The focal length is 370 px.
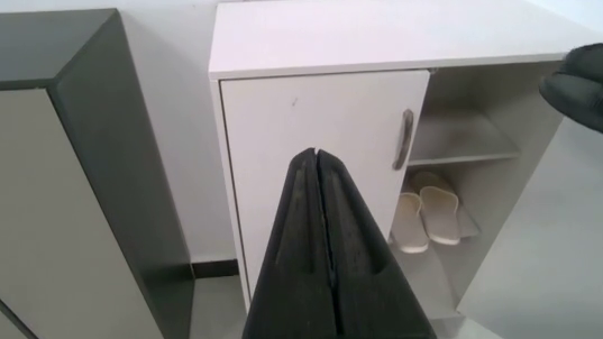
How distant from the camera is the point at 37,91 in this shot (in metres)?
0.37

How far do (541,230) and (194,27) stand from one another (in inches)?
25.46

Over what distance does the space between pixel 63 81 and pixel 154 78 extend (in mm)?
265

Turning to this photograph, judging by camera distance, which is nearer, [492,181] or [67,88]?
[67,88]

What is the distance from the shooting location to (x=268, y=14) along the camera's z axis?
52.1 cm

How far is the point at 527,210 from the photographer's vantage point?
0.59 meters

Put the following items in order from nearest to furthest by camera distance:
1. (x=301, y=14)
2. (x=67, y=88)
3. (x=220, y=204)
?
1. (x=67, y=88)
2. (x=301, y=14)
3. (x=220, y=204)

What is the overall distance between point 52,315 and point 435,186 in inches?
29.72

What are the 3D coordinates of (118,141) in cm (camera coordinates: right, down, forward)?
(-27.1, -4.0, 52.9)

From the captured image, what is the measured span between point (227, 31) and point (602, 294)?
0.69 meters

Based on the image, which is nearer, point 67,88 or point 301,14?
point 67,88

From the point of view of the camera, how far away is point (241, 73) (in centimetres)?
38.2

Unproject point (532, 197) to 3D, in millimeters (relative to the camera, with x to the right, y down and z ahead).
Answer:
(356, 43, 577)

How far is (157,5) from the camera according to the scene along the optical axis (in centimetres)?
56.8

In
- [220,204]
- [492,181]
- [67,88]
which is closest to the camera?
[67,88]

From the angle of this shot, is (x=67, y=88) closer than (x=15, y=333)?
Yes

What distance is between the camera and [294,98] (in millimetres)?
409

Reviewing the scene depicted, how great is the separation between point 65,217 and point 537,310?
31.12 inches

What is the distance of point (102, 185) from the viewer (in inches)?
18.27

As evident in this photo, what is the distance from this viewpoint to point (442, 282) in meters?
0.85

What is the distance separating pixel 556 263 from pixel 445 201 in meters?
0.21

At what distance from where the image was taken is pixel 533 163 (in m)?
0.56

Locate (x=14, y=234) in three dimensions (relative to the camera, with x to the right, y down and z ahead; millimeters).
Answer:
(-397, 89, 482)
